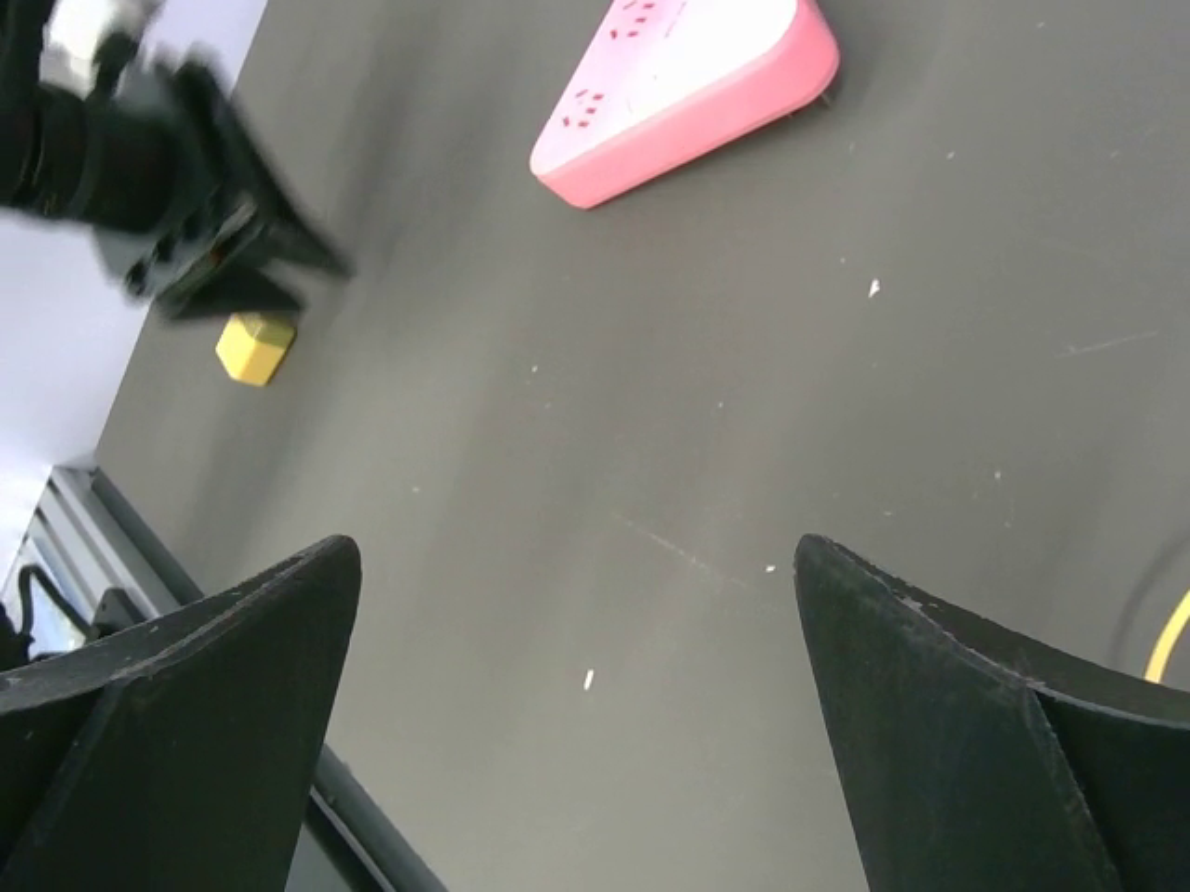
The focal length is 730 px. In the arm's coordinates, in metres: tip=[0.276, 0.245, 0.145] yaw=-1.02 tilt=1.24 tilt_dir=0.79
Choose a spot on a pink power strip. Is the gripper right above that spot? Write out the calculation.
Pink power strip: pixel (675, 78)
Going straight down, the gripper lands at: (798, 601)
Offset right in the picture ≈ -0.013 m
Offset up in the picture ≈ 0.192 m
Picture right, in the arm's axes = (cos(yaw), sin(yaw)) = (cos(-1.02), sin(-1.02)) = (0.523, -0.852)
Picture up, in the arm's axes = (-sin(yaw), cos(yaw)) = (0.852, 0.523)
Move = offset right × picture right + offset up × picture up = -0.013 × (0.523, -0.852) + 0.192 × (0.852, 0.523) = (0.157, 0.111) m
New position = tip + move = (0.276, 0.245) + (0.157, 0.111) = (0.433, 0.356) m
Length of the move = √(0.157² + 0.111²) = 0.192 m
Lined up (within 0.02 m)? 0.192 ≥ 0.02, so no
